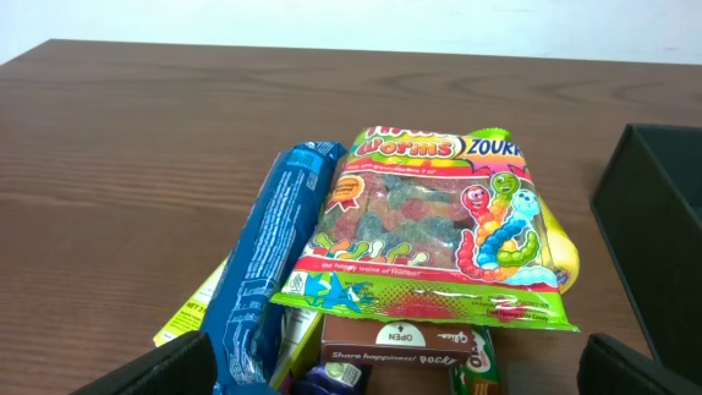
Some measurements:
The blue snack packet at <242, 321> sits 11 cm from the gripper's fingertips.
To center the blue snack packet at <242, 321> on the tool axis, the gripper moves 7 cm to the left and 5 cm down.
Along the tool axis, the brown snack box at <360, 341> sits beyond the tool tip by 7 cm.
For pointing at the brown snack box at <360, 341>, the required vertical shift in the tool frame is down.
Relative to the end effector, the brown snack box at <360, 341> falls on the left.
